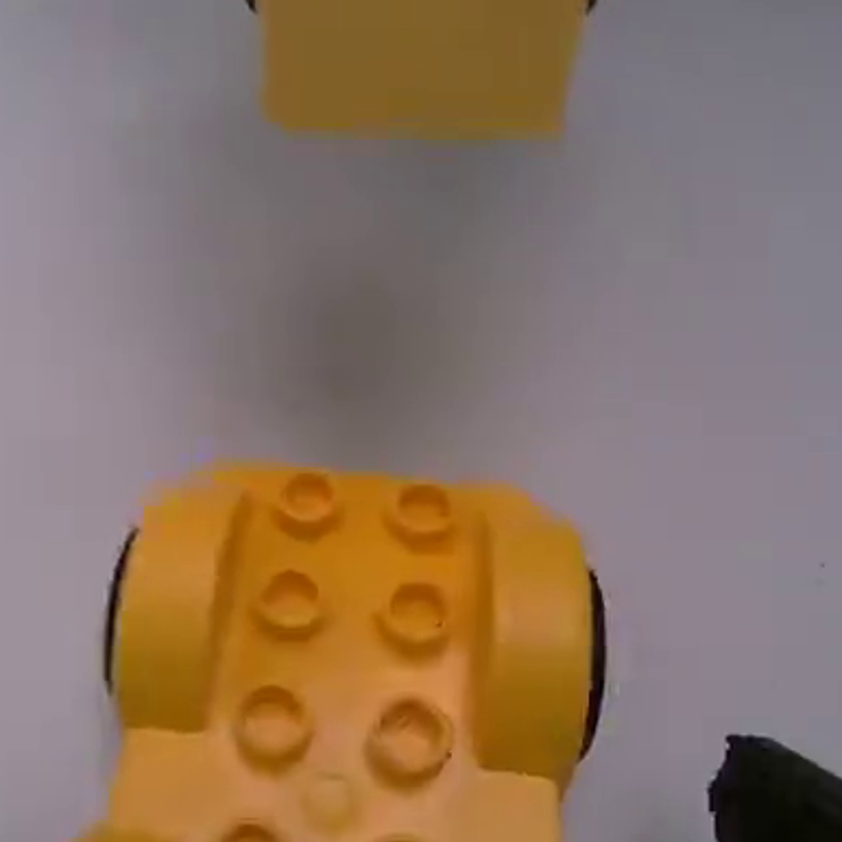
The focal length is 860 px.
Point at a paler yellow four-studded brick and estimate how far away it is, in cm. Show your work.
Pixel: (387, 40)
Edge pixels: (265, 42), (579, 42)
Size in the image = 579 - 265 = 314 px
Physical size ≈ 3.2 cm
Depth = focal length × physical size / size in the image = 860 × 3.2 / 314 = 8.8 cm
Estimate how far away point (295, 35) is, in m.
0.09
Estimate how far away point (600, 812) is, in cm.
11.3
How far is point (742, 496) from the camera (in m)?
0.14
